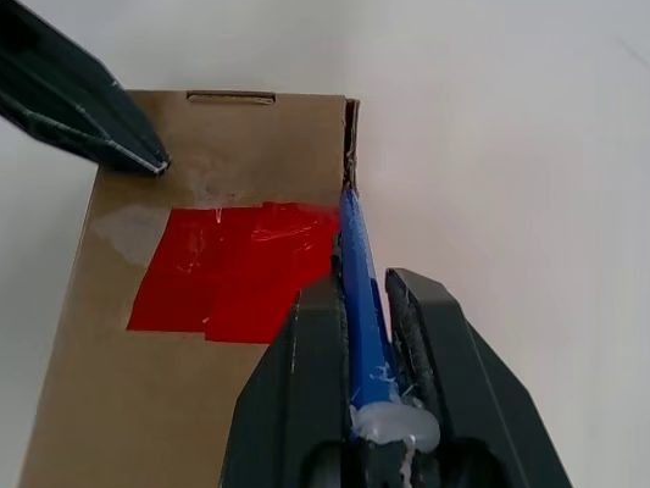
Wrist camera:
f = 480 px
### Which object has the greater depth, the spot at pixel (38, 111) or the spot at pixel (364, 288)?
The spot at pixel (38, 111).

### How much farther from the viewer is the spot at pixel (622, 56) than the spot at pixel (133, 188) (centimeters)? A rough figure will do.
Approximately 11 cm.

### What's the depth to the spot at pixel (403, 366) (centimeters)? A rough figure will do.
Approximately 7 cm.

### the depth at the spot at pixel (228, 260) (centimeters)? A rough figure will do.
Approximately 15 cm.

